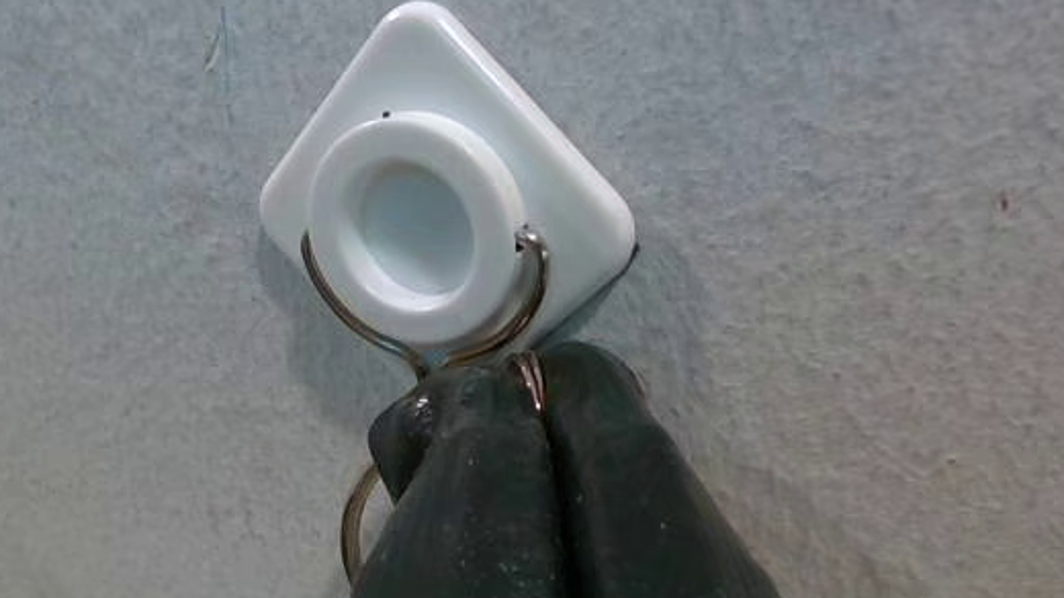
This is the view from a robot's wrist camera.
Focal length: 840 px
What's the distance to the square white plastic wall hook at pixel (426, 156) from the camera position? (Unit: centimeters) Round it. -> The camera is 10 centimeters from the square white plastic wall hook at pixel (426, 156).
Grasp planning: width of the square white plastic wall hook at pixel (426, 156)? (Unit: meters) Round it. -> Looks like 0.04 meters.
